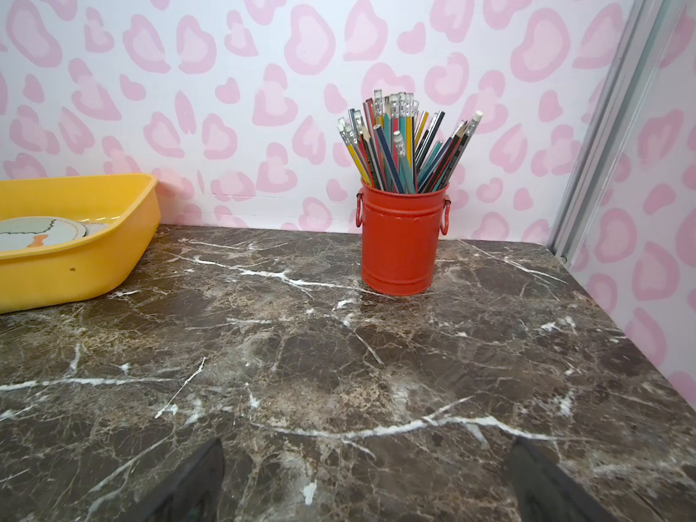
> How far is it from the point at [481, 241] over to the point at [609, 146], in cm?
19.9 cm
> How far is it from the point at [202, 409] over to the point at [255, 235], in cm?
28.3 cm
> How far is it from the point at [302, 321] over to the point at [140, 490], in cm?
16.2 cm
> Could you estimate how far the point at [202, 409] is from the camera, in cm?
22.9 cm
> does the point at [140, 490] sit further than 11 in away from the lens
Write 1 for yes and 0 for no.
0
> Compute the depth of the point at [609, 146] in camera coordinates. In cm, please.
37.8 cm
